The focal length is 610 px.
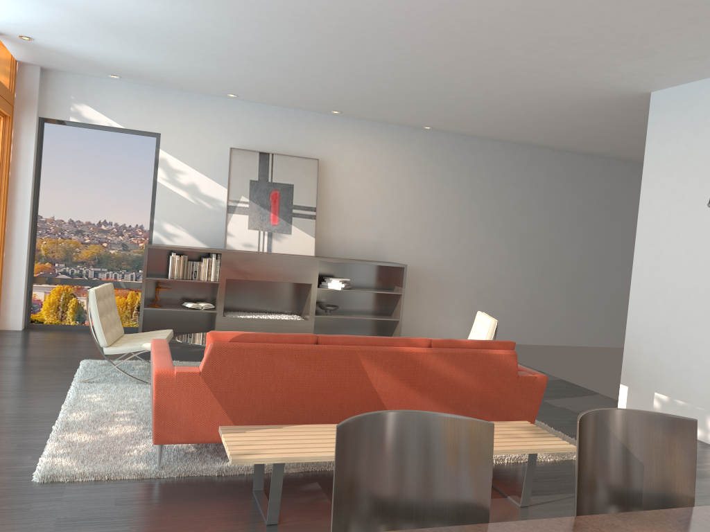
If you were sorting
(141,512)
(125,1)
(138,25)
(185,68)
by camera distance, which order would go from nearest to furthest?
(141,512)
(125,1)
(138,25)
(185,68)

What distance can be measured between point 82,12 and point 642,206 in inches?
214

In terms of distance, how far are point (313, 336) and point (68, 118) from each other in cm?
545

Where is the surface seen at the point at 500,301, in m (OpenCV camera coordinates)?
(2.29, 0.65, 9.67)

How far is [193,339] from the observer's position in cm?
529

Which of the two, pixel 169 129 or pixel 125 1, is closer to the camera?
pixel 125 1

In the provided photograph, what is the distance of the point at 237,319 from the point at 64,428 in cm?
363

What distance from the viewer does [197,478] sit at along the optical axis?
354cm

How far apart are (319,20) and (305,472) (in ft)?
11.1

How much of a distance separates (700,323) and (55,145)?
730cm

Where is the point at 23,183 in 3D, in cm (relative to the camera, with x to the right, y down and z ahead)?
(-392, -91, 727)

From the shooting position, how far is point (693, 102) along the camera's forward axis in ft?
18.3

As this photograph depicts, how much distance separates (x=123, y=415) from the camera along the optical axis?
444 centimetres

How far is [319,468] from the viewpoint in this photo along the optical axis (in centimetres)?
382

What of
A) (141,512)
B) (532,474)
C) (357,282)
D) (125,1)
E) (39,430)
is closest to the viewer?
(141,512)

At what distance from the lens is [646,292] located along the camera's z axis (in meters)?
5.92

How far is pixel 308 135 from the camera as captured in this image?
8.50 meters

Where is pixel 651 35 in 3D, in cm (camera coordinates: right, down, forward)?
(219, -167, 455)

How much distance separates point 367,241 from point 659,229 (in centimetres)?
408

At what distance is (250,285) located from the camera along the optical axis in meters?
7.70

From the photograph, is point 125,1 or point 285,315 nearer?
point 125,1

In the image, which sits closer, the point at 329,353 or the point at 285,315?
the point at 329,353

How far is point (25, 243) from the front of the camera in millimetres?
7317
